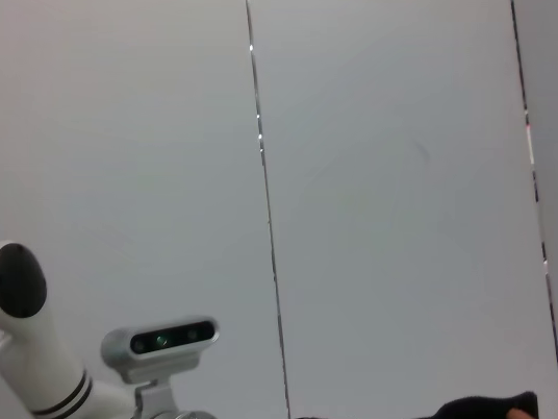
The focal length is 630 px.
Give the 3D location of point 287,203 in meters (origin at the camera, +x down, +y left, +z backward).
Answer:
(-0.008, -0.012, -0.855)

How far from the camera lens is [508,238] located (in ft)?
2.933

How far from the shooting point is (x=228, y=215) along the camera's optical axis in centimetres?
84.1

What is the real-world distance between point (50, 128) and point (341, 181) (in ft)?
1.275

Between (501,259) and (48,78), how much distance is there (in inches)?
25.84

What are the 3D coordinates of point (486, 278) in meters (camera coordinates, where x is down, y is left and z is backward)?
(0.097, -0.290, -0.887)

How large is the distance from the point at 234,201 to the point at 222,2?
27.1cm

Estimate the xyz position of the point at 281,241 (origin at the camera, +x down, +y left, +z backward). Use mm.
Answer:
(43, -4, -851)

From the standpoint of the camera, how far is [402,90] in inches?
35.01

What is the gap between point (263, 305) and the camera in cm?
84.1

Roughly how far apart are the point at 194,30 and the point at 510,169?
1.581 feet

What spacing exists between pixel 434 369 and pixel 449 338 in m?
0.047

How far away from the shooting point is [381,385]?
86.2 cm

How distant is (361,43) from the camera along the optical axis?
2.904ft

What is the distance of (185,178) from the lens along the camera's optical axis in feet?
2.738

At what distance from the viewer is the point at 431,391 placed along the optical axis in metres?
0.871

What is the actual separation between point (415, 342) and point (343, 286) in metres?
0.128

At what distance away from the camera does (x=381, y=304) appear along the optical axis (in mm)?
867
